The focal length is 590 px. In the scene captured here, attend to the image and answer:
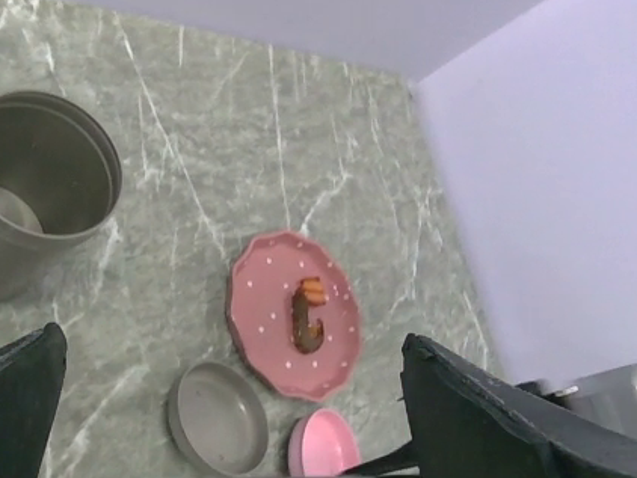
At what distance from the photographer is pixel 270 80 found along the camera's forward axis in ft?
2.649

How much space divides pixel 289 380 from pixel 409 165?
48.2cm

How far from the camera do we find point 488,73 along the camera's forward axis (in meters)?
1.036

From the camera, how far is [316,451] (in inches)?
24.89

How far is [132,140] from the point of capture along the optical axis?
0.608 meters

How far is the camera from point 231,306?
0.606 metres

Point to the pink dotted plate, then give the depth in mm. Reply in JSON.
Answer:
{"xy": [263, 305], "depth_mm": 648}

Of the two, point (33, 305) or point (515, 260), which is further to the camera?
point (515, 260)

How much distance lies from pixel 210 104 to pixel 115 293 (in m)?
0.280

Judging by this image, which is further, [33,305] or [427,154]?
[427,154]

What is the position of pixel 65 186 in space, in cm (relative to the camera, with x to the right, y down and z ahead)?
(-19.9, -4.2, 44.9)

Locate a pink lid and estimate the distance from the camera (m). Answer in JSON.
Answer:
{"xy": [325, 463], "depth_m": 0.636}

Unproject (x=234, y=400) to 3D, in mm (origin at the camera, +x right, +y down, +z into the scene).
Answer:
(-85, 163, 585)

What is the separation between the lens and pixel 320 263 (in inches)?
28.68

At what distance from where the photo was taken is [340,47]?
0.917 metres

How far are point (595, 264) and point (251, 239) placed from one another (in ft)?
1.869

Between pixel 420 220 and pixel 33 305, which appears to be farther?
pixel 420 220

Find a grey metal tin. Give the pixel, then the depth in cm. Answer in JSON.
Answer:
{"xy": [21, 208], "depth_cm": 48.9}

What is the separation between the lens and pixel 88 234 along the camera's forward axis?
0.364 meters

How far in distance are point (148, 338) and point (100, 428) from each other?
96 mm

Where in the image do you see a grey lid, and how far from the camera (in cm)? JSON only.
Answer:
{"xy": [218, 418], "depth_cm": 56.3}
